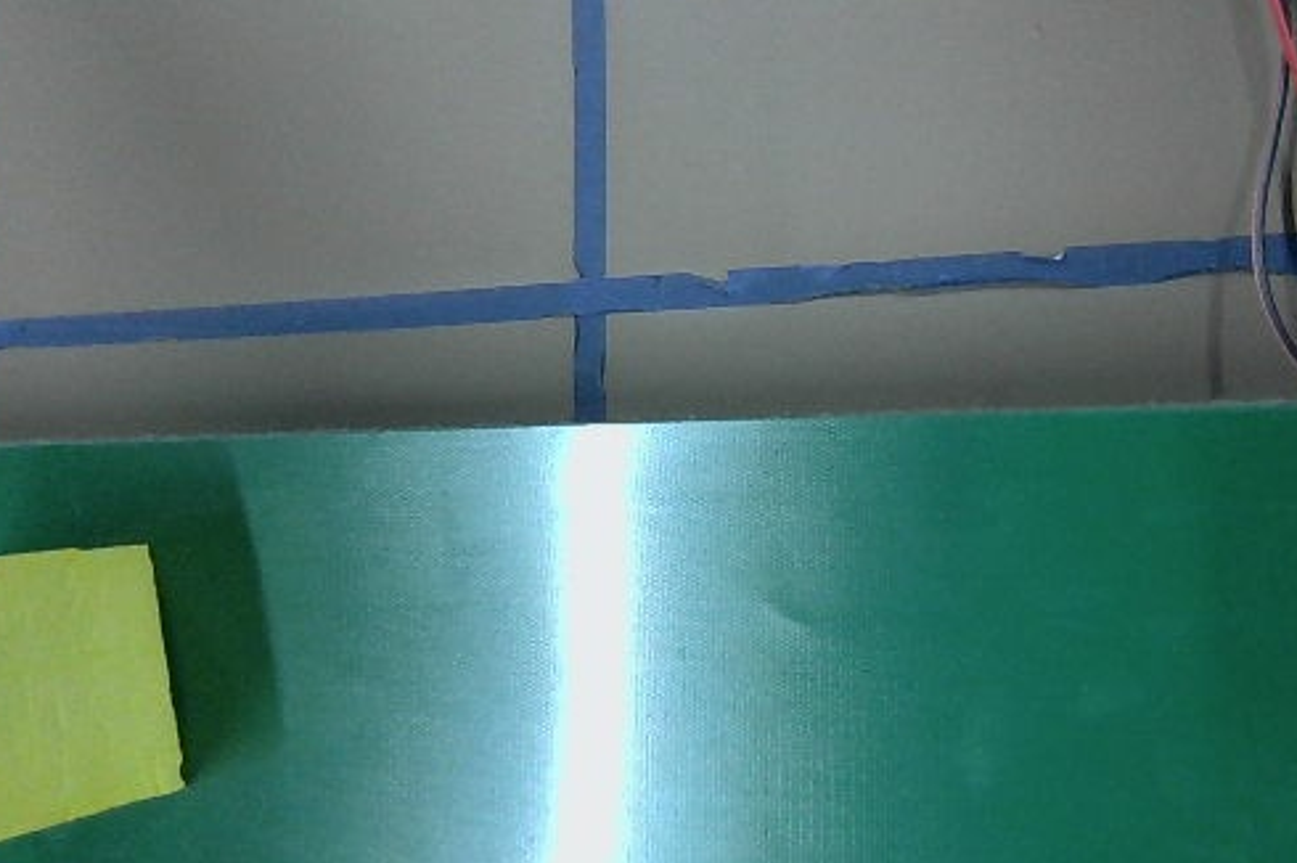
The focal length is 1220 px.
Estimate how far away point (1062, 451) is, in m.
0.237
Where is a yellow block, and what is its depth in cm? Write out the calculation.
Pixel: (59, 689)
Endpoints: (46, 551), (76, 819)
Size in the image = √((76 - 46)² + (819 - 551)²) = 270 px
True size ≈ 6.3 cm
Distance = focal length × true size / size in the image = 1220 × 6.3 / 270 = 28.5 cm
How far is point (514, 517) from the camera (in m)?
0.276
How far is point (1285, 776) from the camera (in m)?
0.226
